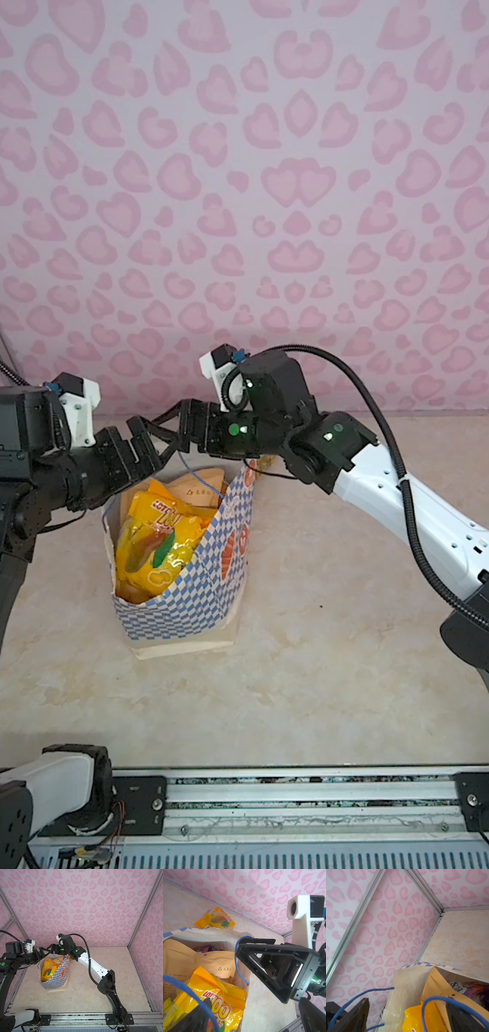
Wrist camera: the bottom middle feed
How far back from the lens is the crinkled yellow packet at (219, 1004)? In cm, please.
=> The distance between the lens and the crinkled yellow packet at (219, 1004) is 18.3 cm.
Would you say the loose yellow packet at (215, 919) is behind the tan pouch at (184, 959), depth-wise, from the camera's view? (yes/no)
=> Yes.
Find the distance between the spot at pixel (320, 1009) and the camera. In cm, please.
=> The spot at pixel (320, 1009) is at a depth of 63.3 cm.
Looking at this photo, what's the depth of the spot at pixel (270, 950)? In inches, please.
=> The spot at pixel (270, 950) appears at a camera distance of 4.2 in.
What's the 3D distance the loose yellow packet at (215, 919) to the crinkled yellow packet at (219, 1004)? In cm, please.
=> The straight-line distance between the loose yellow packet at (215, 919) and the crinkled yellow packet at (219, 1004) is 36.7 cm.
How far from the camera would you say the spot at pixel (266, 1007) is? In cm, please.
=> Looking through the camera, the spot at pixel (266, 1007) is about 56.8 cm away.
